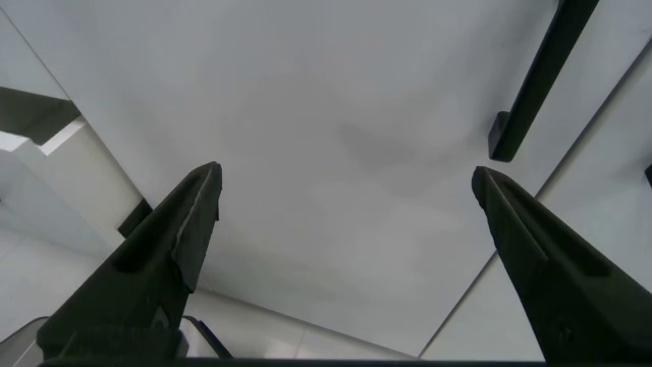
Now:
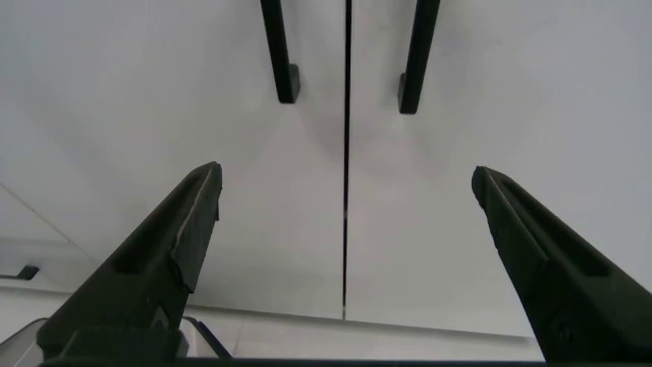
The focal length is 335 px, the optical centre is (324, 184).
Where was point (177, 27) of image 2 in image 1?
[393, 62]
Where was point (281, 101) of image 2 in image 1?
[488, 155]
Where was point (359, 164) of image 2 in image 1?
hidden
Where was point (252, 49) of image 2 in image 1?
[468, 95]
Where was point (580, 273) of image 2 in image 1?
on the gripper
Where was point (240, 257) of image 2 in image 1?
[336, 278]
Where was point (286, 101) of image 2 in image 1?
[493, 156]
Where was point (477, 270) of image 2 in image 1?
hidden
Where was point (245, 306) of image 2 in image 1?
[314, 319]
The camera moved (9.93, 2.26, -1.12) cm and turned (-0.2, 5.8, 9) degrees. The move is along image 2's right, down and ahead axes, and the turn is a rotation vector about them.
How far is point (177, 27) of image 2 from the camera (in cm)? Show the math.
In image 1: (393, 62)
Lens distortion: small
Corrected for the turn = (393, 62) rotated by (0.2, -5.8, -9) degrees = (339, 56)
Parallax in x = 339 − 177 = 162 px
Pixels from centre = 339 − 324 = 15 px
Depth = (focal length × move right − pixels from centre × move ahead) ÷ parallax = (335 × 9.93 − 15 × (-1.12)) ÷ 162 = (3326.55 − (-16.8)) ÷ 162 = 3343.35 ÷ 162 = 20.6 cm
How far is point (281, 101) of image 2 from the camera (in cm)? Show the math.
In image 1: (488, 155)
Lens distortion: small
Corrected for the turn = (488, 155) rotated by (0.2, -5.8, -9) degrees = (442, 133)
Parallax in x = 442 − 281 = 161 px
Pixels from centre = 442 − 324 = 118 px
Depth = (focal length × move right − pixels from centre × move ahead) ÷ parallax = (335 × 9.93 − 118 × (-1.12)) ÷ 161 = (3326.55 − (-132.16)) ÷ 161 = 3458.71 ÷ 161 = 21.5 cm
